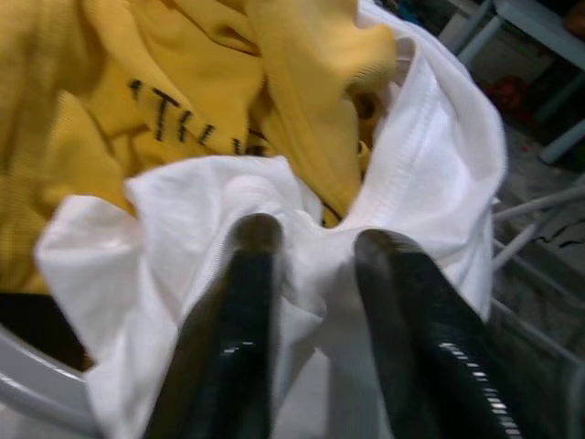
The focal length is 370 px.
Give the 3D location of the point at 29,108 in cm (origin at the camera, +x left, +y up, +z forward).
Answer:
(9.4, 3.9, 12.8)

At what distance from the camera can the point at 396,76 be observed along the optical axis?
18.0cm

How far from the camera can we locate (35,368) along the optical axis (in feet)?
0.375

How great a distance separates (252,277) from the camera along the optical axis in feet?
0.228

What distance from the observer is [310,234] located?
131 millimetres

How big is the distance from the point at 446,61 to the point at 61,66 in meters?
0.164

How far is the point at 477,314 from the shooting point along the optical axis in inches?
2.56

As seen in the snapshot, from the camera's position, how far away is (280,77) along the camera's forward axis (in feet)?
0.485

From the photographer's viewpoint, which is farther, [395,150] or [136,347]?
[395,150]

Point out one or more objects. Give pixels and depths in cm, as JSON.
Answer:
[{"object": "white garment", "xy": [311, 232], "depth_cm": 13.4}]

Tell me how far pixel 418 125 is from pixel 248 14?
8.4 centimetres

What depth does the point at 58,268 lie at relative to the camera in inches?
4.77

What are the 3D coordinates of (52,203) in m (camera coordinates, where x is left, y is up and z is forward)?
(0.093, 0.006, 0.139)

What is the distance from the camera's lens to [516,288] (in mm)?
1130

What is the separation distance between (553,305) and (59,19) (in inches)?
55.23

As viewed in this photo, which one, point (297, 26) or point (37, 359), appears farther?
point (297, 26)

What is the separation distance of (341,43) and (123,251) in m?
0.121
